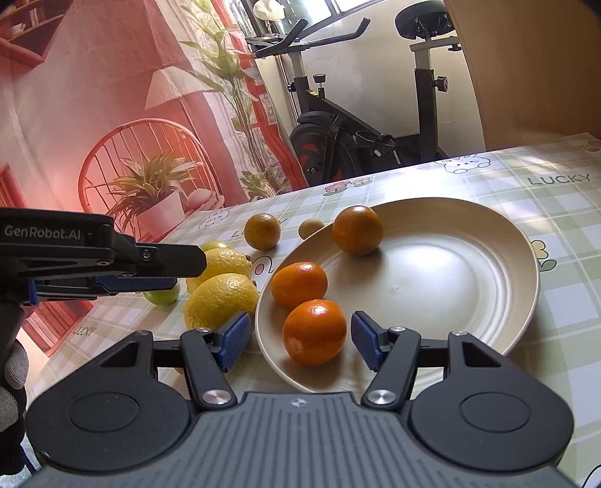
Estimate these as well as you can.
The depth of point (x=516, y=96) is 0.339 metres.
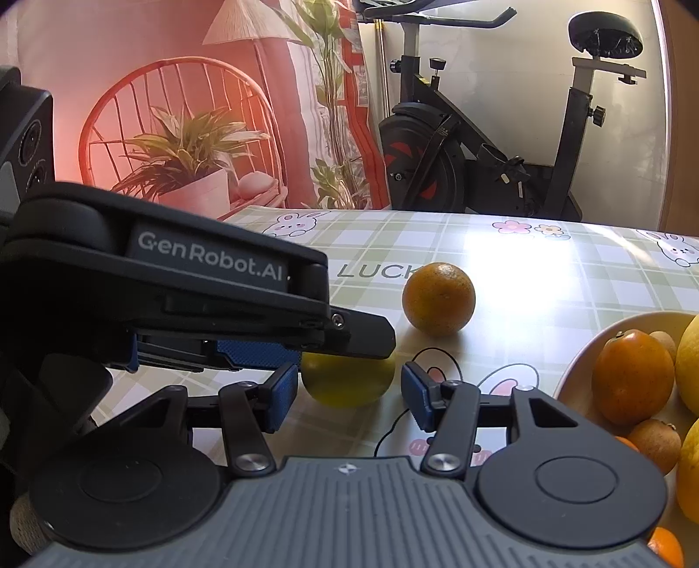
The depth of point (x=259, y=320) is 0.080 metres.
